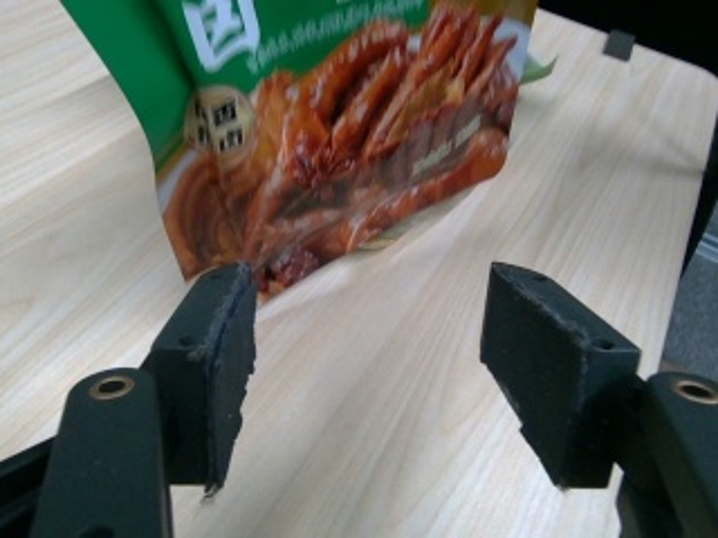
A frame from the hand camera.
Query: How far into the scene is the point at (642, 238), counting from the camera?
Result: The photo places the point at (642, 238) at a depth of 10.7 inches.
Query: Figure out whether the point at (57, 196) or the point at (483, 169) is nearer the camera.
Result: Of the point at (483, 169) and the point at (57, 196), the shallower in depth is the point at (57, 196).
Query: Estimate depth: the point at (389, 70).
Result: The camera sees the point at (389, 70) at a depth of 7.2 inches.
